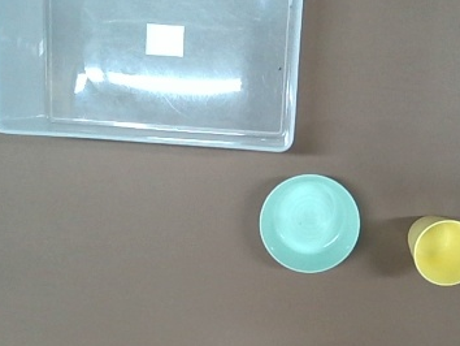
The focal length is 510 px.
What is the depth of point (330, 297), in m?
0.659
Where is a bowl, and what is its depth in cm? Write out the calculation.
Location: (309, 224)
Endpoints: (259, 223), (360, 223)
Size in the image = 360 - 259 = 101 px
Real size: about 12.5 cm
Depth = focal length * real size / size in the image = 510 * 12.5 / 101 = 63.1 cm
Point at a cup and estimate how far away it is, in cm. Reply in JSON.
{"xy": [447, 251], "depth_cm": 59.9}
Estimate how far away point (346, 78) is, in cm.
61.2
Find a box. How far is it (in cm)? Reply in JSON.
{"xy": [12, 25], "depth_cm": 53.9}
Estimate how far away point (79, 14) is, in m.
0.598
